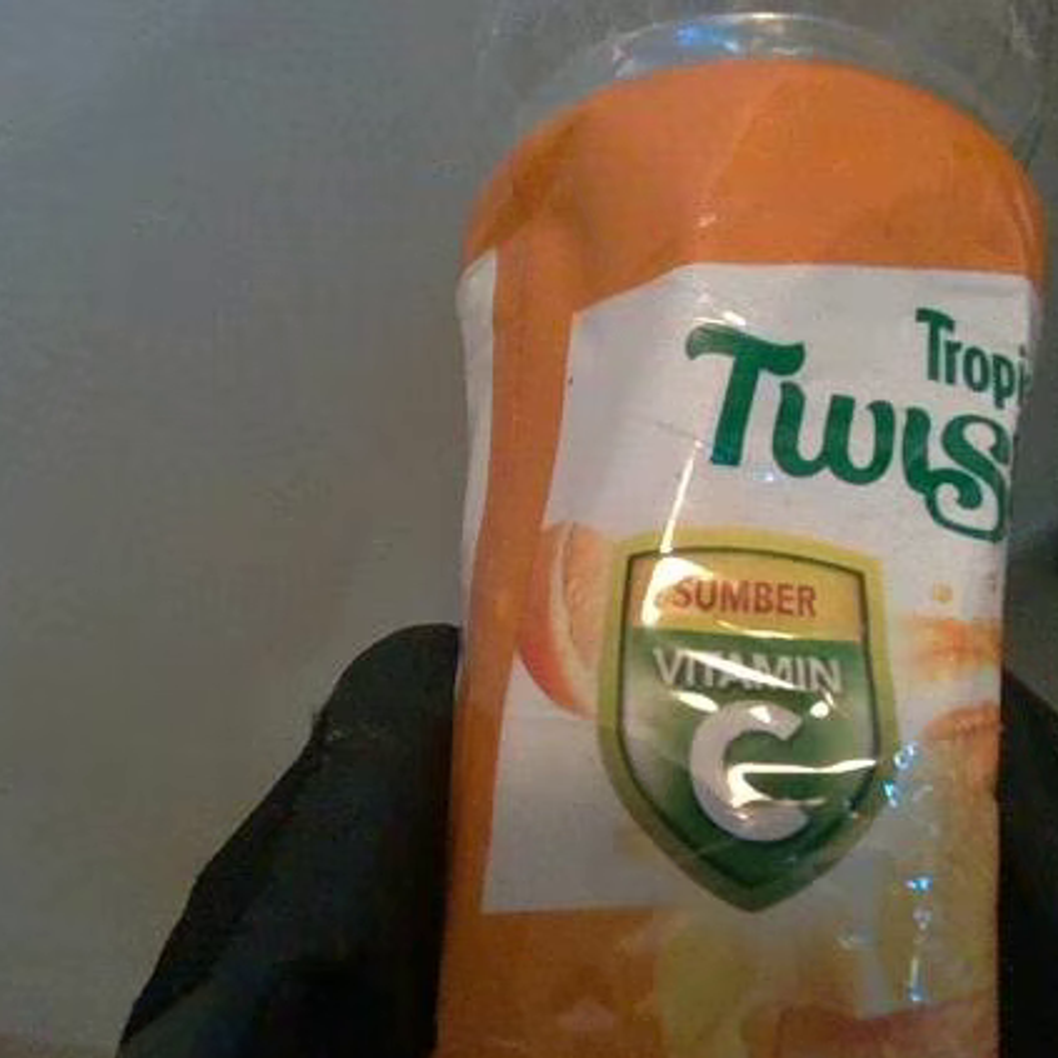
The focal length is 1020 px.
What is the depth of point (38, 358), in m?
0.261
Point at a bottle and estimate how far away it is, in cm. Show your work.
Location: (754, 273)
Opposite edges: (469, 589), (999, 611)
Span in the image = sqrt((999 - 469)^2 + (611 - 589)^2) = 530 px
Real span ≈ 3.6 cm
Depth = focal length * real span / span in the image = 1020 * 3.6 / 530 = 6.9 cm
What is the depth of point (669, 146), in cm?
6.9
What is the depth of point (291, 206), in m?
0.268
